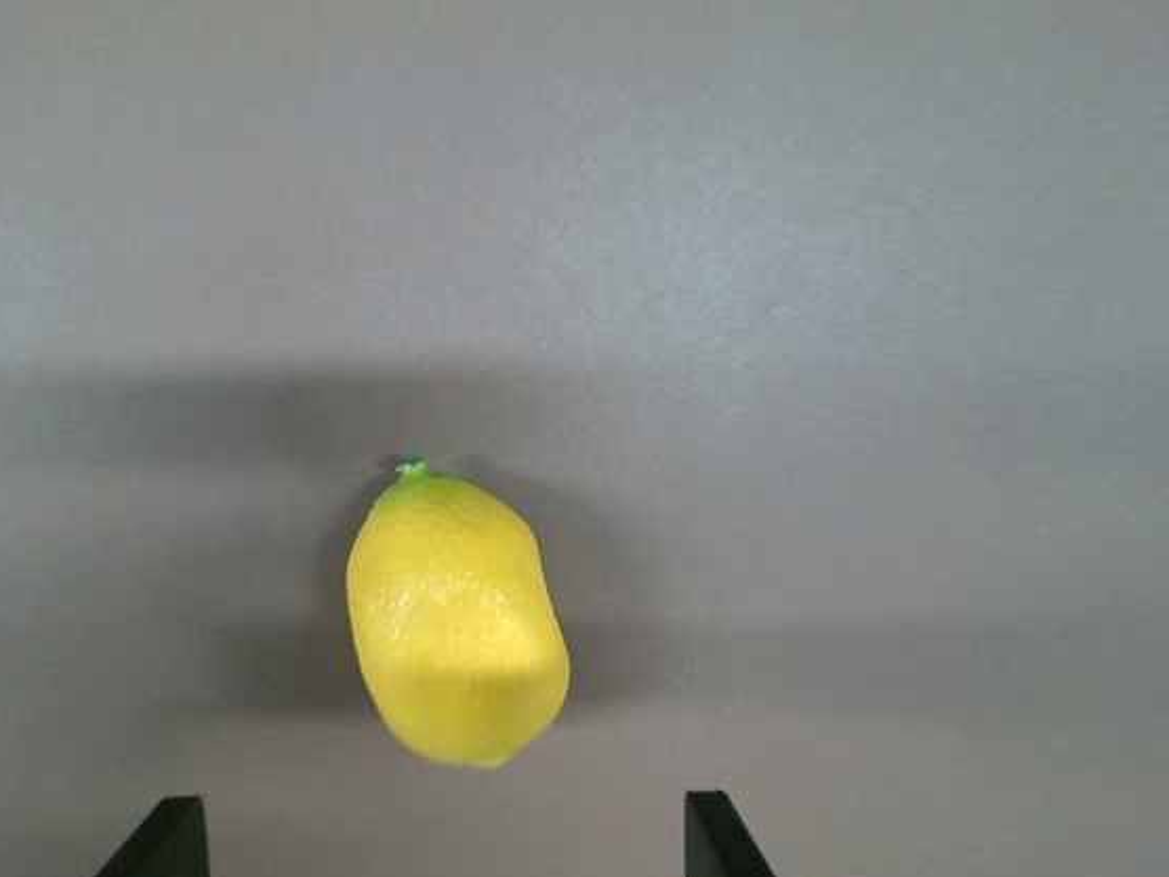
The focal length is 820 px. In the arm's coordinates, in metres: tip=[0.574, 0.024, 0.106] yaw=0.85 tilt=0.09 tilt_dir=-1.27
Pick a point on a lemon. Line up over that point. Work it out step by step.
Lemon: at (461, 646)
Spot straight below the gripper: (467, 696)
Error right in the picture ~ -0.001 m
Error up in the picture ~ 0.014 m
Picture right, in the arm's axes = (cos(yaw), sin(yaw)) = (cos(0.85), sin(0.85)) = (0.660, 0.751)
Picture up, in the arm's axes = (-sin(yaw), cos(yaw)) = (-0.751, 0.660)
Move = error right * picture right + error up * picture up = -0.001 * (0.660, 0.751) + 0.014 * (-0.751, 0.660) = (-0.011, 0.008) m
Goal = tip + move = (0.574, 0.024) + (-0.011, 0.008) = (0.563, 0.032) m
Length of the move = sqrt((-0.011)**2 + 0.008**2) = 0.014 m
Already lined up (within 0.02 m)? 0.014 < 0.02, so yes
